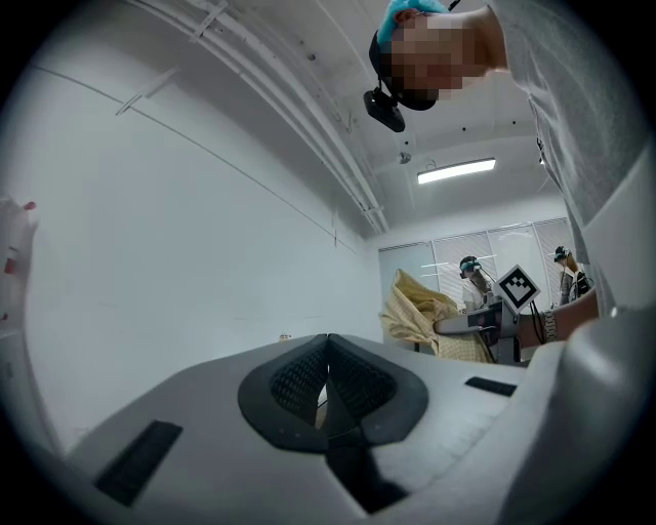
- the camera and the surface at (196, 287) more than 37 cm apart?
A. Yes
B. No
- A
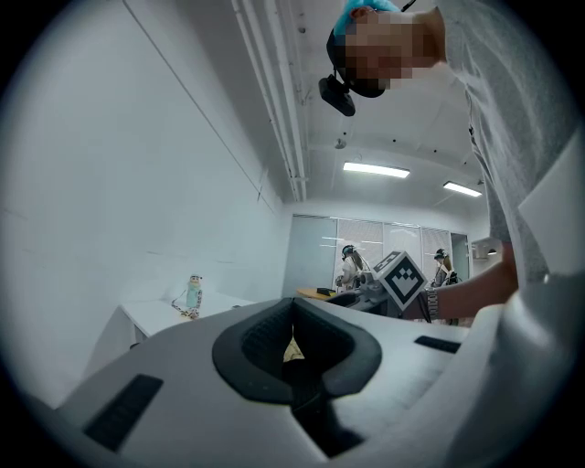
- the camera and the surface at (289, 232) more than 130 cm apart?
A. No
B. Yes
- B
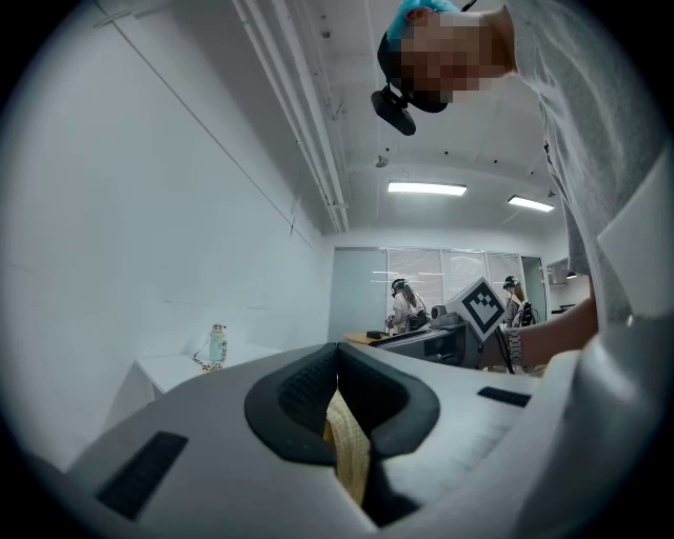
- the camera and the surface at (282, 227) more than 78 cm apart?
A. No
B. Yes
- B
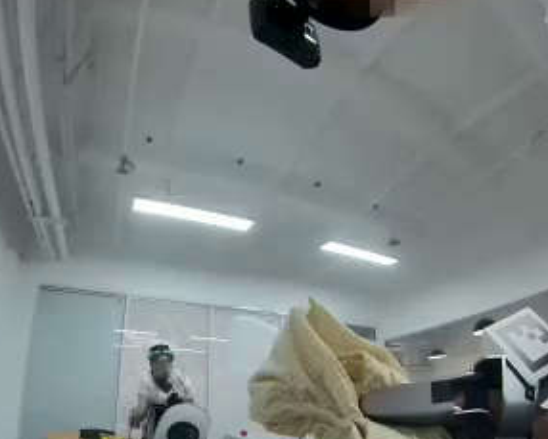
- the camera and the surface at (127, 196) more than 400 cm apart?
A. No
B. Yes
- A
